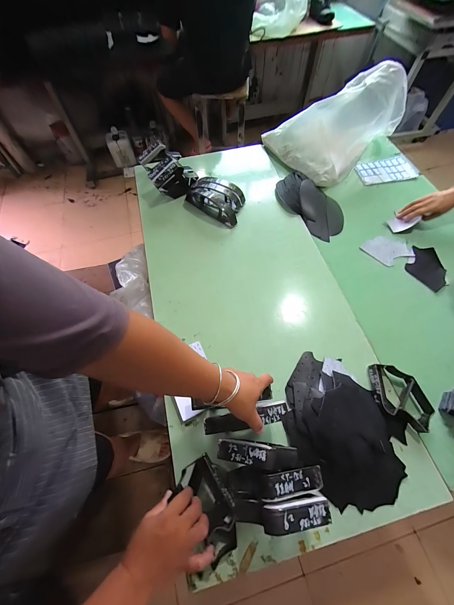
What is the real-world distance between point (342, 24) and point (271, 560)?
2.274 metres

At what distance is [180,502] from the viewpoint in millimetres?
392

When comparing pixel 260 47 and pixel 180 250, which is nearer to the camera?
pixel 180 250

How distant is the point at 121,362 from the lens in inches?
10.13

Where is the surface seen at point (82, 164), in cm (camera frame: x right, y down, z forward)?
(-112.3, -107.5, 184.0)

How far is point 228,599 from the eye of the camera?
0.922 m

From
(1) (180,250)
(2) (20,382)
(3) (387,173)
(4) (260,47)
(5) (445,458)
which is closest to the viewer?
(2) (20,382)

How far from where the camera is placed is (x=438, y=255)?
0.696 m

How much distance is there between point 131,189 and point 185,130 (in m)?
0.552

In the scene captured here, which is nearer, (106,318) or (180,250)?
(106,318)

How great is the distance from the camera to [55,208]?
1.690 m

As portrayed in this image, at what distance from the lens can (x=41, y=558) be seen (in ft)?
2.812

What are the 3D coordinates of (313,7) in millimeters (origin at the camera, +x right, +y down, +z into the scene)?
(522, -1784, 1429)

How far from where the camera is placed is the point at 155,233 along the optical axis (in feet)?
2.519

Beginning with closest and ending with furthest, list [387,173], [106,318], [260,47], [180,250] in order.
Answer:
1. [106,318]
2. [180,250]
3. [387,173]
4. [260,47]

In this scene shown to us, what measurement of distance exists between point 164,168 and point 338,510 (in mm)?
953

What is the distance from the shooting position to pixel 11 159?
1649 mm

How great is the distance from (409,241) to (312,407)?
1.968 ft

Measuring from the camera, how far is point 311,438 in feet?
1.582

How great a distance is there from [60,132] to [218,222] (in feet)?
5.297

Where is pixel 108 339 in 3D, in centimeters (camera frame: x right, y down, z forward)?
(-11.9, 3.7, 23.6)

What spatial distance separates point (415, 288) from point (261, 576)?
125.0 cm
